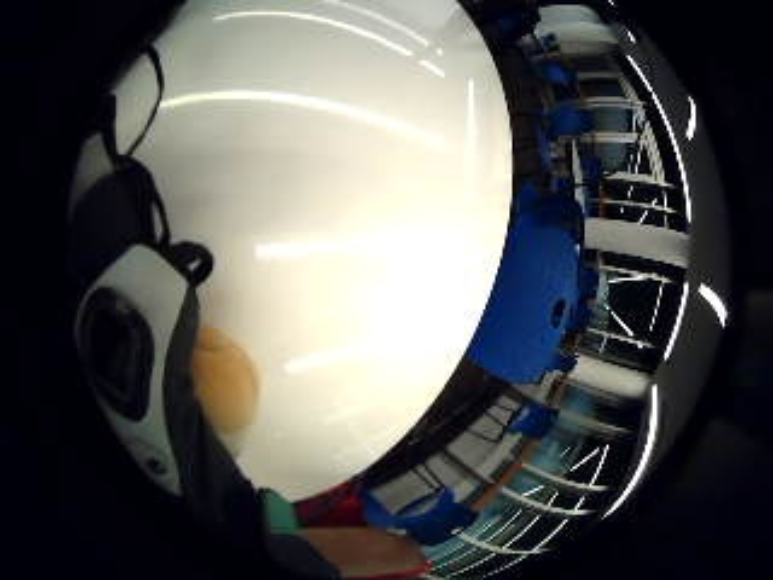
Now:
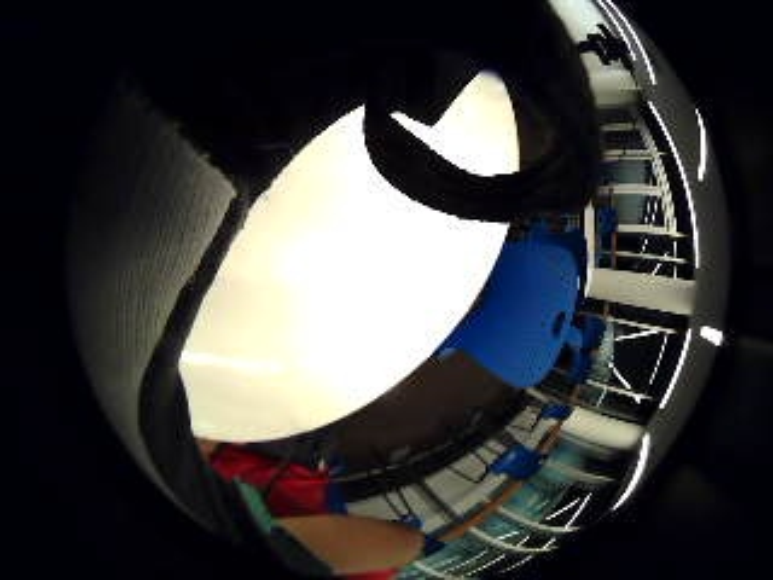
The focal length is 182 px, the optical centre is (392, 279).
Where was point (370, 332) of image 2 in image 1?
[350, 442]
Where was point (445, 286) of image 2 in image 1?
[432, 363]
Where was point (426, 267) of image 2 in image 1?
[401, 363]
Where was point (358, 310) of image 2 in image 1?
[328, 437]
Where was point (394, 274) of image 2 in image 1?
[358, 395]
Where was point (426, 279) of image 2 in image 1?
[404, 374]
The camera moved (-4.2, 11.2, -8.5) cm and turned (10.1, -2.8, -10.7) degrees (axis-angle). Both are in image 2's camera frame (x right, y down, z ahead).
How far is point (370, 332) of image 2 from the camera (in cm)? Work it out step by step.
Same point in image 1: (350, 442)
Lens distortion: too large to triangulate
Estimated depth ≈ 19.3 cm
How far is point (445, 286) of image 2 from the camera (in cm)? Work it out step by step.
Same point in image 1: (432, 363)
Lens distortion: small
With the camera's turn undone = (432, 363) rotated by (-10.1, 2.8, 10.7) degrees = (425, 415)
Parallax in y = 415 - 286 = 129 px
Pixels from centre = 415 - 279 = 136 px
Depth = (focal length · move down - pixels from centre · move ahead) / parallax = (182 · 11.2 - 136 · (-8.5)) / 129 = (2038.4 - (-1156)) / 129 = 3194.4 / 129 = 24.8 cm
